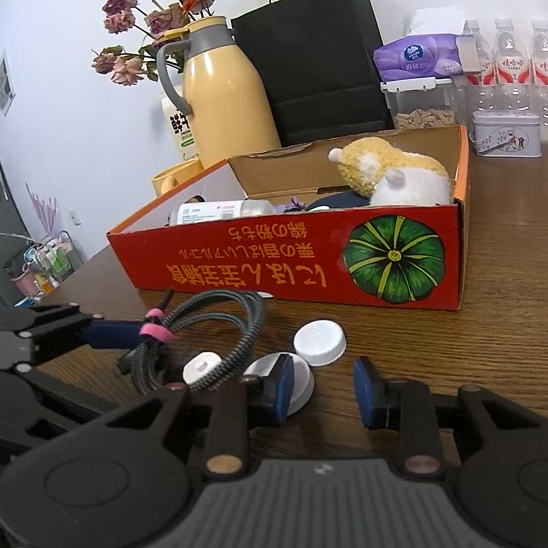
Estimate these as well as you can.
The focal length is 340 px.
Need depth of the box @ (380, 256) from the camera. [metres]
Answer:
Depth: 0.186 m.
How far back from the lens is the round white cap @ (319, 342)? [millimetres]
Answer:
It's about 187 mm away.
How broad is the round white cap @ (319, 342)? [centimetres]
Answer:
2.9 cm
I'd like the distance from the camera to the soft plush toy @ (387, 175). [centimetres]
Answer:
About 21.1 cm from the camera.
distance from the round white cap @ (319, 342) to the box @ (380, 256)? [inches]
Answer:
About 2.3 in, straight-line.
